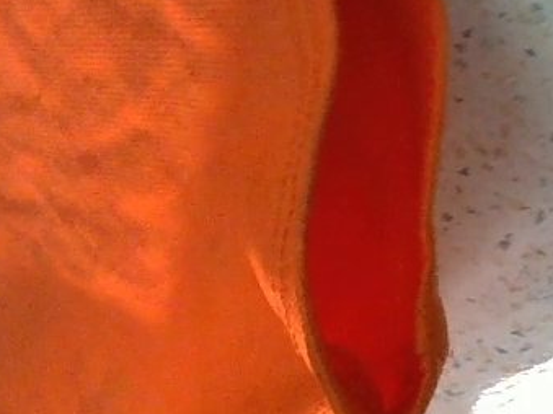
Estimate the camera's range to the spot at pixel (475, 387).
1) 0.03 meters
2) 0.15 meters
3) 0.05 meters
4) 0.09 meters
-> 2
Is it the spot at pixel (203, 361) or the spot at pixel (256, 57) that's farther from the camera?
1) the spot at pixel (256, 57)
2) the spot at pixel (203, 361)
-> 2
How much is the distance from the spot at pixel (550, 132) to the spot at pixel (203, 361)?
1) 0.09 meters
2) 0.20 meters
3) 0.06 meters
4) 0.13 meters
-> 4
